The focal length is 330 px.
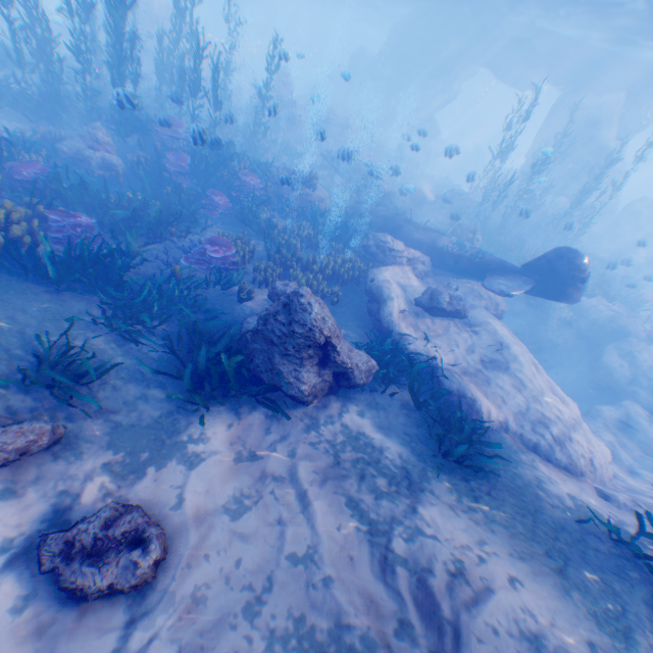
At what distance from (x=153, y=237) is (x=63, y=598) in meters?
8.70

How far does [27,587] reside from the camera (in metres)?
3.60

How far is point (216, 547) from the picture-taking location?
418 centimetres

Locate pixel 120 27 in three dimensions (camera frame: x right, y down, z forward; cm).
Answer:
(-803, -1170, 1276)

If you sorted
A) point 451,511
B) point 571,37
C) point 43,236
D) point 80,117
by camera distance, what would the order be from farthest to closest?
point 571,37 > point 80,117 > point 43,236 > point 451,511

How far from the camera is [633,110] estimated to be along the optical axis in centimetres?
2517

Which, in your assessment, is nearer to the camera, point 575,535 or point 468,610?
point 468,610

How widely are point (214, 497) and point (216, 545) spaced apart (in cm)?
71

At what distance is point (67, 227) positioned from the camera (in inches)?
318

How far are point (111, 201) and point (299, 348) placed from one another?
27.9ft

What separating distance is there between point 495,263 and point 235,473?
11341mm

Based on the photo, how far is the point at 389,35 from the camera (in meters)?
33.7

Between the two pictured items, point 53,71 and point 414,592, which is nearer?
point 414,592

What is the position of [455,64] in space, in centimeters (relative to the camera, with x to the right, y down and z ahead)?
(1203, -2439, 3042)

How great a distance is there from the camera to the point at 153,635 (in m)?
3.43

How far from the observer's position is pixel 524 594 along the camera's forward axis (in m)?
3.83

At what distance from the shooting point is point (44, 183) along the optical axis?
30.9 feet

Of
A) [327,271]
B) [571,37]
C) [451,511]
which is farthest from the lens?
[571,37]

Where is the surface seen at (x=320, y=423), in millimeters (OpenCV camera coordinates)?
(-109, 1897, 6355)

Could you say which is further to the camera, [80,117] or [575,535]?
[80,117]

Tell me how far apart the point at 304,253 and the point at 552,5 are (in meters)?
24.4

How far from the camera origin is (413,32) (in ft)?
104

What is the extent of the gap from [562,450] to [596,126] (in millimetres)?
28073
